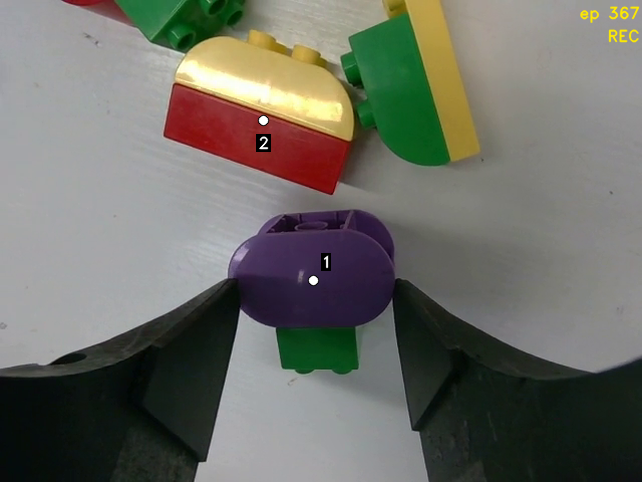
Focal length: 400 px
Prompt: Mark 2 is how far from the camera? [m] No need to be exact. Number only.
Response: 0.13

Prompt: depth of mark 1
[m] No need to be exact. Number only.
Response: 0.14

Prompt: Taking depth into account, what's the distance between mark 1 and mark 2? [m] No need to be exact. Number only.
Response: 0.06

